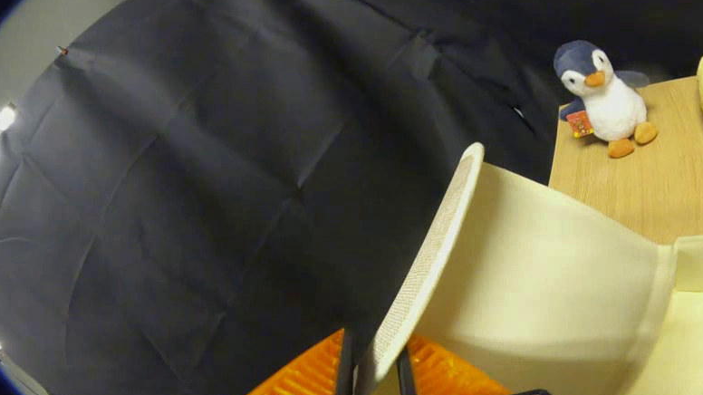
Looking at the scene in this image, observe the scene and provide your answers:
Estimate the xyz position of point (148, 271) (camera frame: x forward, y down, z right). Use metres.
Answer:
(0.554, 0.188, -0.476)

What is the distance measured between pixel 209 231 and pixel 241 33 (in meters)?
0.574

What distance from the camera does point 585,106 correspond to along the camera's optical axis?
0.349 metres

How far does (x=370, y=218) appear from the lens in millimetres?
720

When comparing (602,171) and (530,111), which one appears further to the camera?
(530,111)

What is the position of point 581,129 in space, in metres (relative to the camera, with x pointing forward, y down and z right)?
(0.381, -0.140, 0.384)

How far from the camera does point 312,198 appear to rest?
0.679 metres

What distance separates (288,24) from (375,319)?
922mm

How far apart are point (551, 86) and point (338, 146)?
0.637 metres

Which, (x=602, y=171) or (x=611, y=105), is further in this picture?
(x=602, y=171)

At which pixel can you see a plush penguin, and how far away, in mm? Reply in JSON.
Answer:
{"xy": [601, 99], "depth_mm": 310}

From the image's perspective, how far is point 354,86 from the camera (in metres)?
0.724

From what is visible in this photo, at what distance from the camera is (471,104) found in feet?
2.506

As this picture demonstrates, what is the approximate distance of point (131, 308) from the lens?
1.740 feet

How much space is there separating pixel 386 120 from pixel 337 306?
556 mm

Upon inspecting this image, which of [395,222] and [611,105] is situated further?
[395,222]

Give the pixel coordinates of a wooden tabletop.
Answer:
(685,171)

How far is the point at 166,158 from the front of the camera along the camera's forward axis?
58.0cm

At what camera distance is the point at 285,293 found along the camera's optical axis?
652 mm
